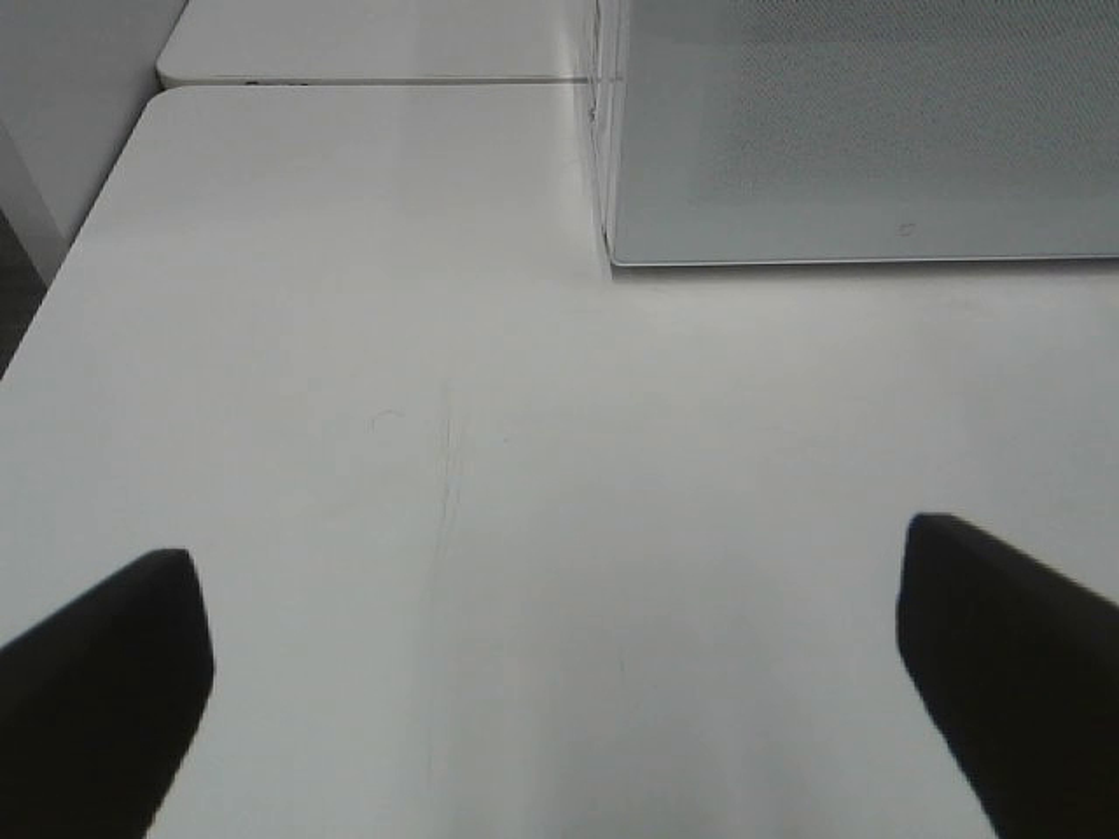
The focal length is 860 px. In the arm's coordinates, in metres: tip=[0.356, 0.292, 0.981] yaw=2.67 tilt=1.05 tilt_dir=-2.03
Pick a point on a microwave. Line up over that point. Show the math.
Microwave: at (766, 130)
Where the gripper would land: below the image
Gap right in the image ≈ 0.112 m
Gap up in the image ≈ 0.342 m
Image right, in the arm's axes = (cos(yaw), sin(yaw)) = (cos(2.67), sin(2.67)) = (-0.891, 0.454)
Image up, in the arm's axes = (-sin(yaw), cos(yaw)) = (-0.454, -0.891)
Move = gap right · image right + gap up · image up = 0.112 · (-0.891, 0.454) + 0.342 · (-0.454, -0.891) = (-0.255, -0.254) m
New position = tip + move = (0.356, 0.292) + (-0.255, -0.254) = (0.101, 0.038) m
Distance to move = √((-0.255)² + (-0.254)²) = 0.360 m
Already lined up (within 0.02 m)? 0.360 ≥ 0.02, so no
